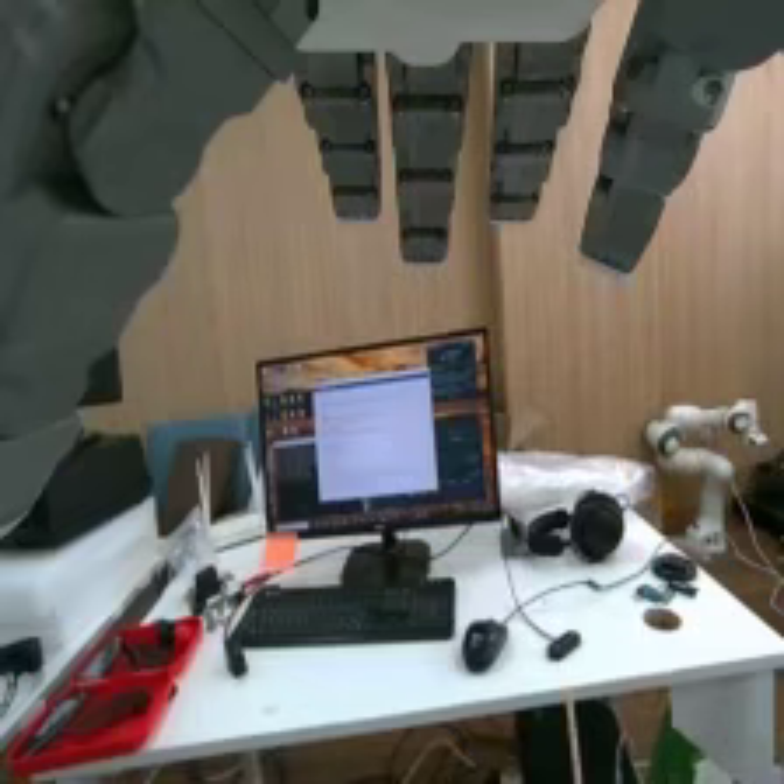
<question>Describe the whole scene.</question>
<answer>A white desk holds computer equipment, headphones and an open case of tools in front of a wood-panelled wall. A white robot arm stands to the right, and dark robotic fingers hang down from the top of the view. Cables and other items are scattered around the work area.</answer>
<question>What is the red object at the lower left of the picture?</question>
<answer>An open red case</answer>
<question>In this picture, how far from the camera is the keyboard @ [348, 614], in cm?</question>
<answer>93.6 cm</answer>
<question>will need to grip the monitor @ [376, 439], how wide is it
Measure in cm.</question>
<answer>50.6 cm</answer>
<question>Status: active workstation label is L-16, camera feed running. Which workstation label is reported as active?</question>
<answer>The active workstation label is L-16.</answer>
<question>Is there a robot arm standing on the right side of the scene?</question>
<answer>Yes, a white one.</answer>
